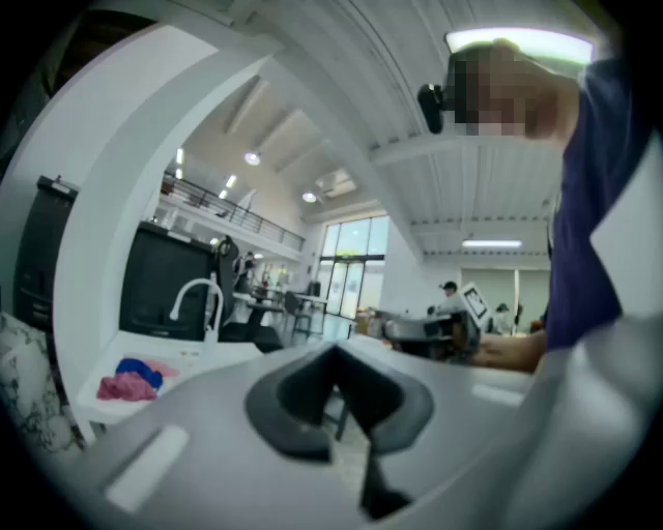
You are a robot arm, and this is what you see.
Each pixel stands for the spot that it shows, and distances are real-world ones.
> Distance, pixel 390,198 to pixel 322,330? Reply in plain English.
The vector from pixel 390,198 to pixel 322,330 has a length of 269 centimeters.
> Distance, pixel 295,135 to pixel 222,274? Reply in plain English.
The vector from pixel 295,135 to pixel 222,274 has a length of 560 centimeters.
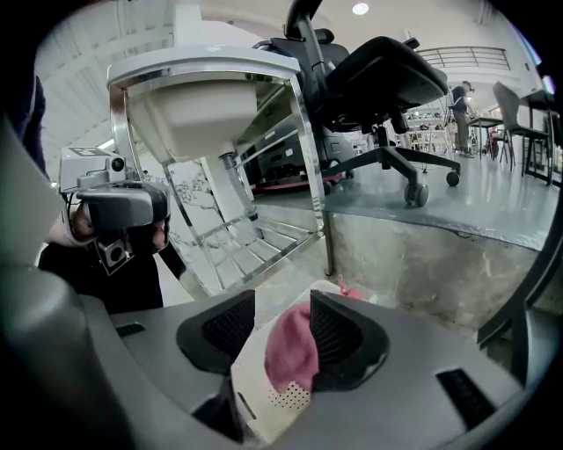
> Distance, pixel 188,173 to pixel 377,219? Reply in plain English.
The vector from pixel 188,173 to pixel 377,219 has a length of 118 centimeters.
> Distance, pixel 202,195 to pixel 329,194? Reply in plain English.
The vector from pixel 202,195 to pixel 329,194 has a length of 94 centimeters.
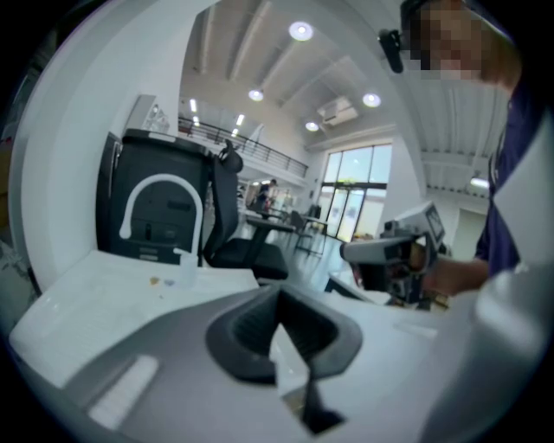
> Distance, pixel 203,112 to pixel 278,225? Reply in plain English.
The vector from pixel 203,112 to pixel 278,225 has a length of 635 centimeters.
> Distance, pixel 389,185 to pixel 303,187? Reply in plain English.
The vector from pixel 389,185 to pixel 303,187 has a length of 423 centimeters.
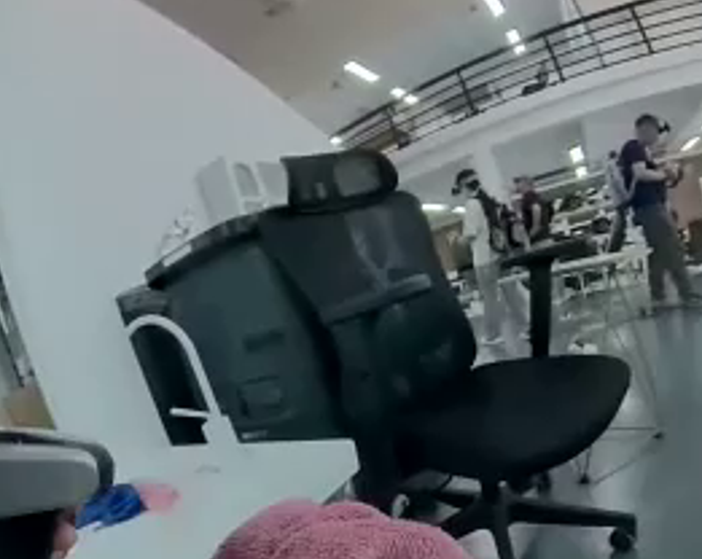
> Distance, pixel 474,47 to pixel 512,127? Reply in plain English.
The vector from pixel 474,47 to pixel 512,127 has a length of 130 centimeters.
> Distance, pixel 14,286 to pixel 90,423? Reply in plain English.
The vector from pixel 14,286 to pixel 90,423 has a length of 42 centimeters.
